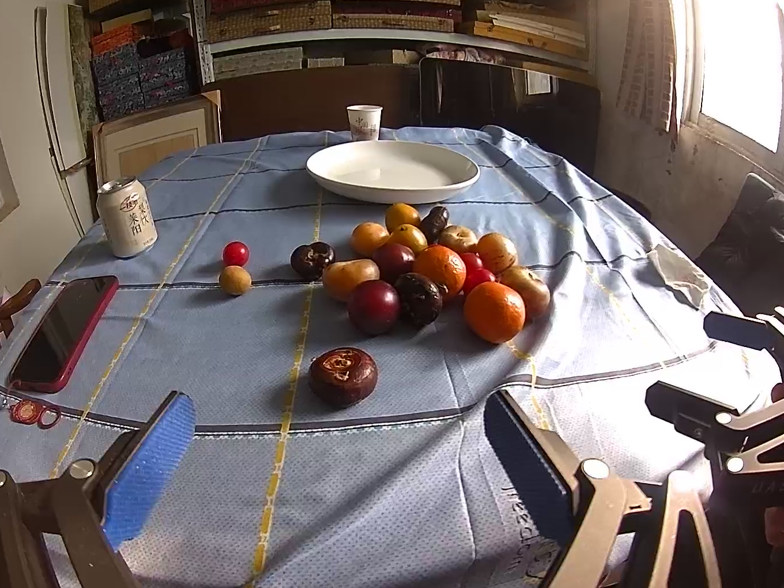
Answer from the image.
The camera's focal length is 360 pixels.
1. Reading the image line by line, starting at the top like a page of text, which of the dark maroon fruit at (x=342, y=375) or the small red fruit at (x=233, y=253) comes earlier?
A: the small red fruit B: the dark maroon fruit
A
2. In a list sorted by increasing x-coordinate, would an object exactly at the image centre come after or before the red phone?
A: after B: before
A
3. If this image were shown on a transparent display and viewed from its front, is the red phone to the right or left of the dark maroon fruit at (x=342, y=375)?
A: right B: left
B
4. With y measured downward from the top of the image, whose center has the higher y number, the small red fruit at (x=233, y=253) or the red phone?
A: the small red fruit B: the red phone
B
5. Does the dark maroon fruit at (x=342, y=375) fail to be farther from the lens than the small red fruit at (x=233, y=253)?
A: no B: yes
B
